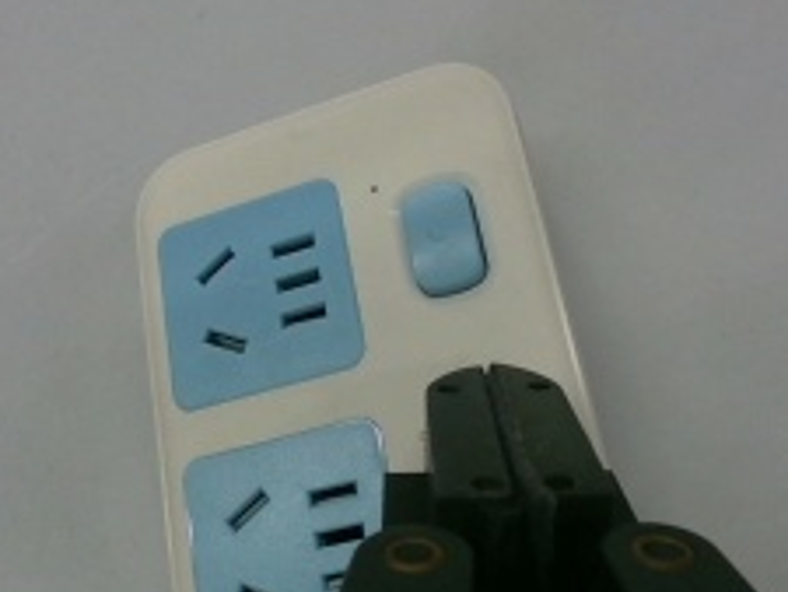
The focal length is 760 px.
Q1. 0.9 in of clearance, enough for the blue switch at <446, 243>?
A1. yes

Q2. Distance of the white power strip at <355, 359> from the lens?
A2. It's 11.9 cm away.

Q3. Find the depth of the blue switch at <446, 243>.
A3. 11.8 cm or so.

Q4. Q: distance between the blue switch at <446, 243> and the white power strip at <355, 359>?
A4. roughly 2.3 cm

